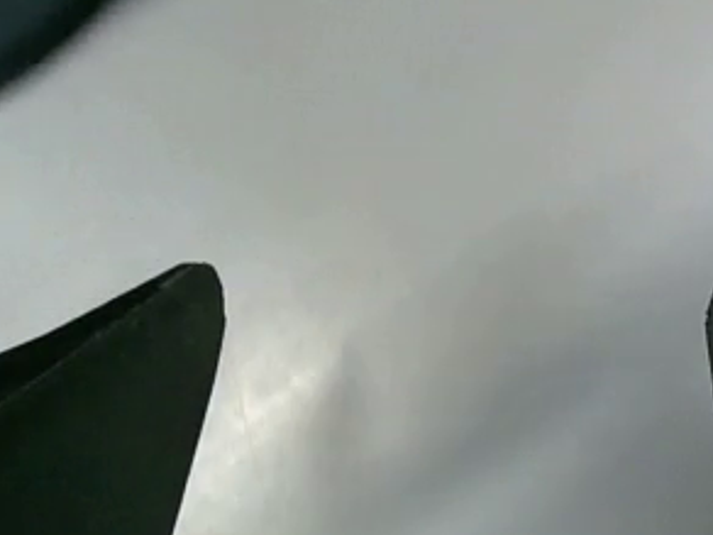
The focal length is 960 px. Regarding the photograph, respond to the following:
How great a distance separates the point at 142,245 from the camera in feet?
0.932

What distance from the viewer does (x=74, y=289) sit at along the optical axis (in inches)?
11.16

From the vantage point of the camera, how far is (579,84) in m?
0.282

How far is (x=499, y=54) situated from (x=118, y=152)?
0.379ft

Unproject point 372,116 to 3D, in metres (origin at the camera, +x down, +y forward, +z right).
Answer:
(-0.045, 0.285, 0.005)

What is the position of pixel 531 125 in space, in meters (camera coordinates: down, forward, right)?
(-0.042, 0.282, 0.052)

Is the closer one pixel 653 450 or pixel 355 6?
pixel 653 450

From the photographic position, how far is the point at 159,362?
132 mm

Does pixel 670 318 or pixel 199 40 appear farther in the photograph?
pixel 199 40

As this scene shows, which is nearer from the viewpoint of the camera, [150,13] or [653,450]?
[653,450]

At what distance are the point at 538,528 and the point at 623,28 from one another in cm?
15.0

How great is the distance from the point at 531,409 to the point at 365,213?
0.240 feet

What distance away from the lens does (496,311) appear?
275mm

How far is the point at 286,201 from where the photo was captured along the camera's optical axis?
0.929 feet

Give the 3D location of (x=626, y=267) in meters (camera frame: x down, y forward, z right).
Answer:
(0.000, 0.274, 0.079)

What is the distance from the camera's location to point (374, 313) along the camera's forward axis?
27.7 cm

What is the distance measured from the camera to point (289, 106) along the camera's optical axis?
287 millimetres

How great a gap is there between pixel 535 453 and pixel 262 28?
148 millimetres

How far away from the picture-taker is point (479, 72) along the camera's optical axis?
285mm

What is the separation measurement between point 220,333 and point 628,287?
5.94 inches

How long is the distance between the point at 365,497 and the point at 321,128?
0.346 feet
